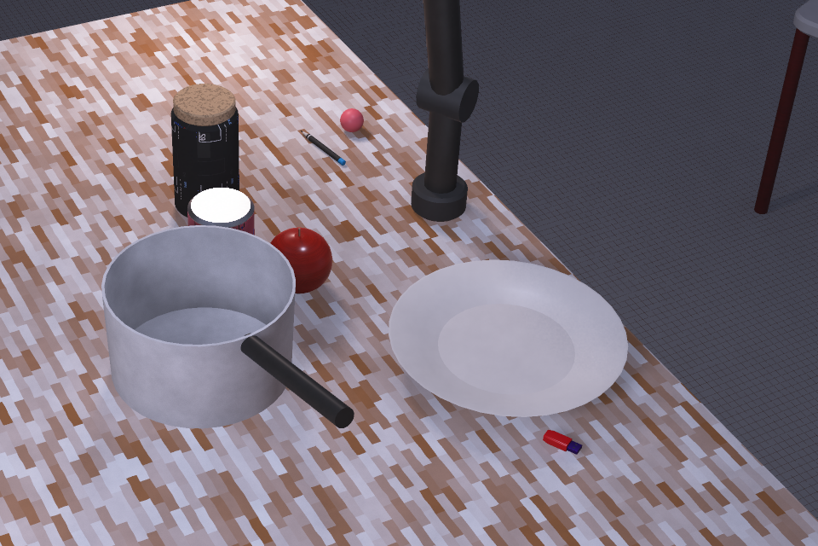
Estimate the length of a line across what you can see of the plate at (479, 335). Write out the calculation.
True span: about 26.3 cm
Endpoints: (389, 331), (627, 344)
Span in pixels = sqrt((627 - 389)^2 + (344 - 331)^2) = 238 px
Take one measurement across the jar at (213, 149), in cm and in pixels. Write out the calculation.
True span: about 7.7 cm
Endpoints: (172, 150), (238, 149)
Span in pixels = sqrt((238 - 172)^2 + (150 - 149)^2) = 66 px
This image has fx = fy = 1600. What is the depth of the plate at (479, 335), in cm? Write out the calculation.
Depth = focal length * true span / span in pixels = 1600 * 26.3 / 238 = 176.8 cm
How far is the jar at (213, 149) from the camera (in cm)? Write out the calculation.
Depth = focal length * true span / span in pixels = 1600 * 7.7 / 66 = 186.7 cm
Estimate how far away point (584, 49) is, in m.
3.827
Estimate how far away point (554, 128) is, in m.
3.549
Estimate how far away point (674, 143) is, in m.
3.527
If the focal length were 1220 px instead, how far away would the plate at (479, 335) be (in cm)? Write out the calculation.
Depth = focal length * true span / span in pixels = 1220 * 26.3 / 238 = 134.8 cm
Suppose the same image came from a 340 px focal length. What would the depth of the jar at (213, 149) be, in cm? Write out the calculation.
Depth = focal length * true span / span in pixels = 340 * 7.7 / 66 = 39.7 cm
